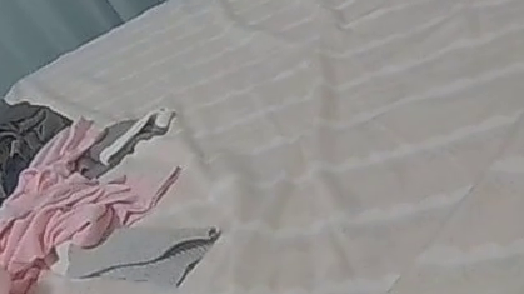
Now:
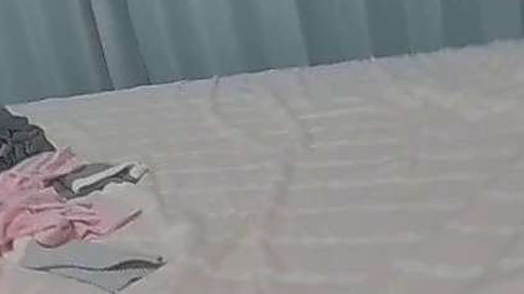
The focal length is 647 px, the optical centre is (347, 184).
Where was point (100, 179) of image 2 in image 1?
[127, 141]
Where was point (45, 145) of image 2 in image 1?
[59, 122]
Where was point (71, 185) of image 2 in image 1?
[99, 159]
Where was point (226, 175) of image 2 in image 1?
[262, 94]
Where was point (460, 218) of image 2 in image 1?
out of view
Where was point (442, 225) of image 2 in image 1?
out of view
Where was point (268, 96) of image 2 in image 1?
out of view
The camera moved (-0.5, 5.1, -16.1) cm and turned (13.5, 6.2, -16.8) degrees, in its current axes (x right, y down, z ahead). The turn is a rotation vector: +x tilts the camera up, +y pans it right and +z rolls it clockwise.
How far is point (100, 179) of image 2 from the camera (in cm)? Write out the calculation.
Same point in image 1: (127, 141)
Lens distortion: too large to triangulate
Depth ≈ 103.2 cm
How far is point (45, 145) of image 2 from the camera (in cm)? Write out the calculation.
Same point in image 1: (59, 122)
Lens distortion: too large to triangulate
Depth ≈ 107.3 cm
